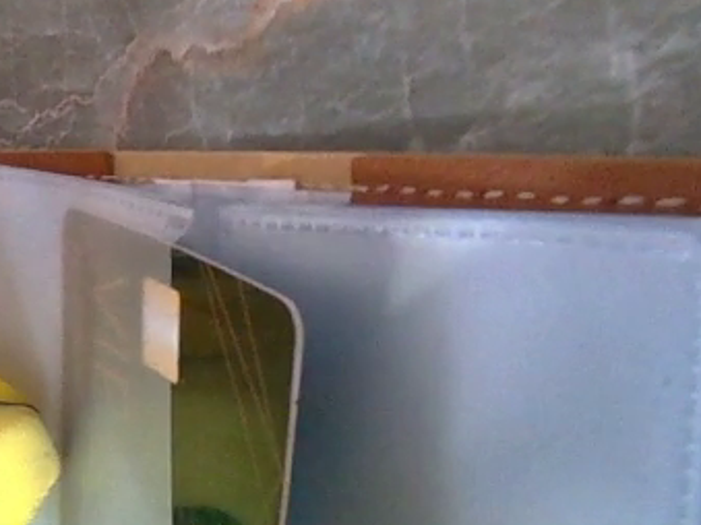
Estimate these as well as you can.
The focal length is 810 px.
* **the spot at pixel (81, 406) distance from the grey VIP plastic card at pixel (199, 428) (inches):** 1
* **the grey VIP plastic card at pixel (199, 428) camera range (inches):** 4
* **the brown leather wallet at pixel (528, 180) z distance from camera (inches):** 3
